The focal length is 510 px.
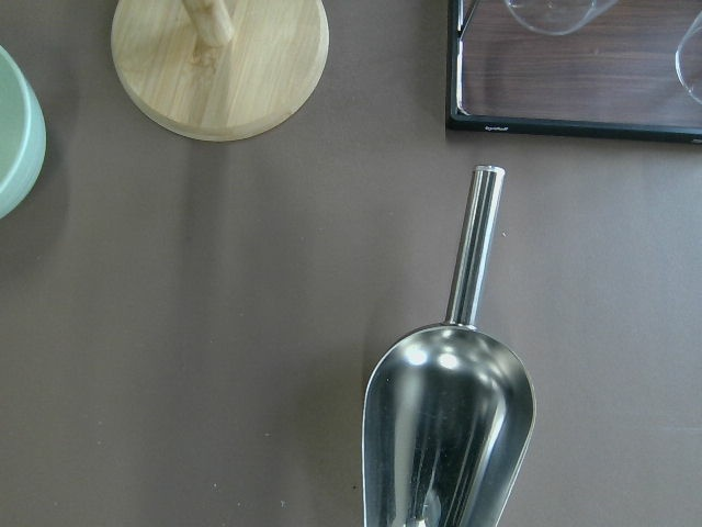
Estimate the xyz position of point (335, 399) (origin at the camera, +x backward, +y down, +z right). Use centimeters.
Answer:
(-32.6, 8.8, -1.1)

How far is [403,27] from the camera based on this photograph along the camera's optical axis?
14.35 inches

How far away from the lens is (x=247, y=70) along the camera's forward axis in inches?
13.59

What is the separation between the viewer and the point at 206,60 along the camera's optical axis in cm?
34.5

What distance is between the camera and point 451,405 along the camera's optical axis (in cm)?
29.7

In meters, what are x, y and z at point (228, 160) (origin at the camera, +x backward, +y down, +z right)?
(-0.347, -0.069, -0.085)

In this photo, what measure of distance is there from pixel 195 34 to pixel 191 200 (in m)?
0.114

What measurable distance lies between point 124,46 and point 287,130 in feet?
0.408

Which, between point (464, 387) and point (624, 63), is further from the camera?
point (624, 63)

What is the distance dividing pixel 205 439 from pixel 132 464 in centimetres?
4.8

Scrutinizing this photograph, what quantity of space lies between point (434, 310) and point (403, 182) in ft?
0.293

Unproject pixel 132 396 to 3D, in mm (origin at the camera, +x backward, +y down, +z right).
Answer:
(-323, 86, -140)

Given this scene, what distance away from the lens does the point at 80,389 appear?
0.323 metres

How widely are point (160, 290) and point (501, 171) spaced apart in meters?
0.227

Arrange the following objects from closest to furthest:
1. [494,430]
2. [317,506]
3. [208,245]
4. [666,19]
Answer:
[494,430], [317,506], [208,245], [666,19]

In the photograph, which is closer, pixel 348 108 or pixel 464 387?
pixel 464 387

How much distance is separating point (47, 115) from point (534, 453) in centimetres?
39.6

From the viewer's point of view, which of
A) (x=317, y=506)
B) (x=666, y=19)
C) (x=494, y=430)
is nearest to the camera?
(x=494, y=430)

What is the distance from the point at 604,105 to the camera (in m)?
0.354

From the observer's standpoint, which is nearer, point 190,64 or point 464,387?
point 464,387

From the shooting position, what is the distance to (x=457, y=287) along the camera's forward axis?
29.2 centimetres

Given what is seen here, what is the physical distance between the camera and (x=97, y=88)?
0.353m

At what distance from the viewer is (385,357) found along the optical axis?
28.5cm
